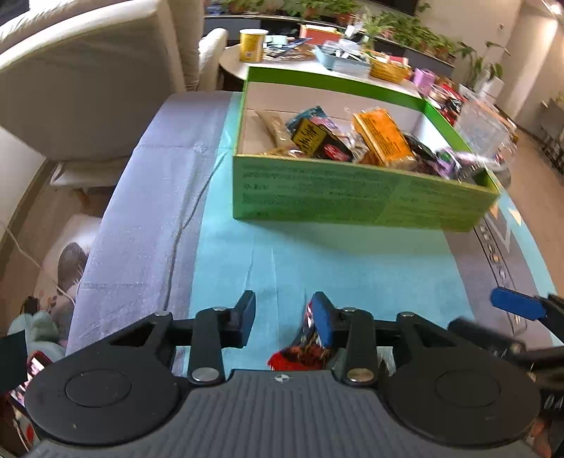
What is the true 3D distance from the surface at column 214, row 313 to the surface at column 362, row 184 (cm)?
It's about 15.4 centimetres.
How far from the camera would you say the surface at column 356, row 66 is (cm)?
72.2 centimetres or so.
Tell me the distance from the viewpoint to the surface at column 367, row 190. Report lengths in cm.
It's about 20.5 centimetres away.
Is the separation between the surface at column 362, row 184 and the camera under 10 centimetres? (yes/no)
no
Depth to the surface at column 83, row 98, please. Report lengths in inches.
Roughly 15.1 inches from the viewpoint.
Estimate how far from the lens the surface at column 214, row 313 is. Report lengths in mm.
Close to 97 millimetres.
